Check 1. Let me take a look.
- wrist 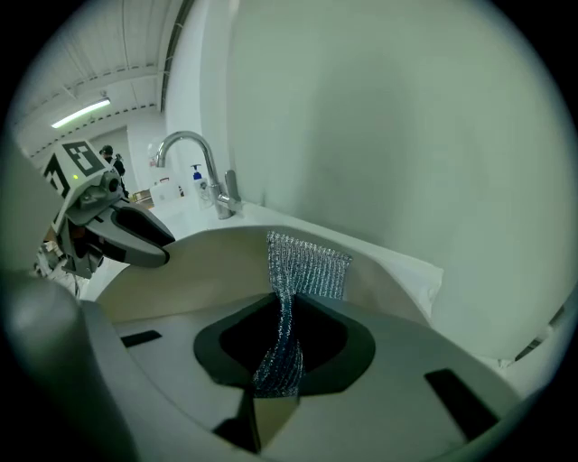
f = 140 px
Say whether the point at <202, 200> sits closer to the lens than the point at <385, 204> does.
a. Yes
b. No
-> b
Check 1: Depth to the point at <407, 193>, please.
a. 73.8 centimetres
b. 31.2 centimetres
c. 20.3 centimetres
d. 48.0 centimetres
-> c
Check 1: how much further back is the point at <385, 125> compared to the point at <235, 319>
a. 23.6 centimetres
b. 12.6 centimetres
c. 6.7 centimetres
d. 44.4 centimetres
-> b
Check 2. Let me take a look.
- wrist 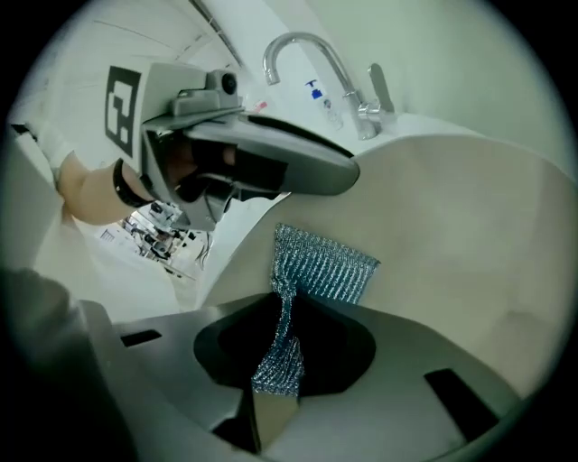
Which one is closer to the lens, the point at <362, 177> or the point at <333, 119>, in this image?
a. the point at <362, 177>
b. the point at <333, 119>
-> a
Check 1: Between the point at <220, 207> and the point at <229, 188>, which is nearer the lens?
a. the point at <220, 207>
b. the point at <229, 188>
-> b
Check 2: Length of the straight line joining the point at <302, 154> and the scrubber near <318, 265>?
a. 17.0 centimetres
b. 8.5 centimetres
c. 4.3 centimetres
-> b
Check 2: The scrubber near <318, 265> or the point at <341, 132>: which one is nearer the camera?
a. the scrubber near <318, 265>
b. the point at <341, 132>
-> a
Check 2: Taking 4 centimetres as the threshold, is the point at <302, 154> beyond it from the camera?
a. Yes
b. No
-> a
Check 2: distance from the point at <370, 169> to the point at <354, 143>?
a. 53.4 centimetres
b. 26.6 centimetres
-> b
